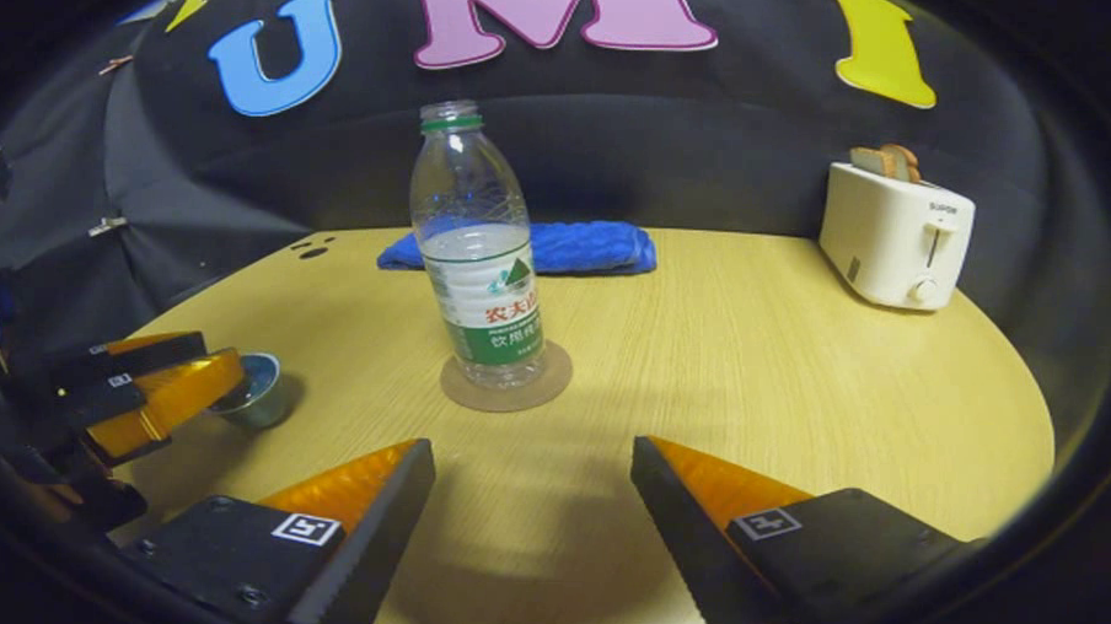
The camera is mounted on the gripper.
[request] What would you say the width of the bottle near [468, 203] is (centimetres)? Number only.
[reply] 5.8
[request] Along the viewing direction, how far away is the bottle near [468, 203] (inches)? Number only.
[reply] 6.8
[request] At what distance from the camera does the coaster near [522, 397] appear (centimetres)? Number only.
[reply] 25.4
